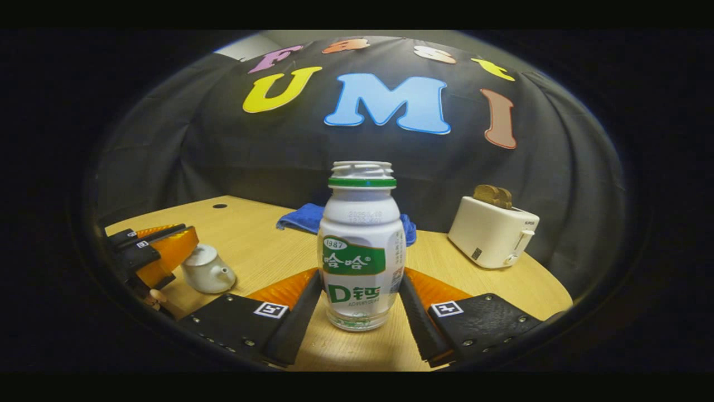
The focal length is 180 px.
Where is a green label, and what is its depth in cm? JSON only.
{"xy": [350, 258], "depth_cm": 9.9}
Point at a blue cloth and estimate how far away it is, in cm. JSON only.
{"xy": [303, 219], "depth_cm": 45.1}
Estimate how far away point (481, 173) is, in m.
0.487
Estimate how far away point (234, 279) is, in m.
0.180
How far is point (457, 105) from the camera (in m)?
0.425
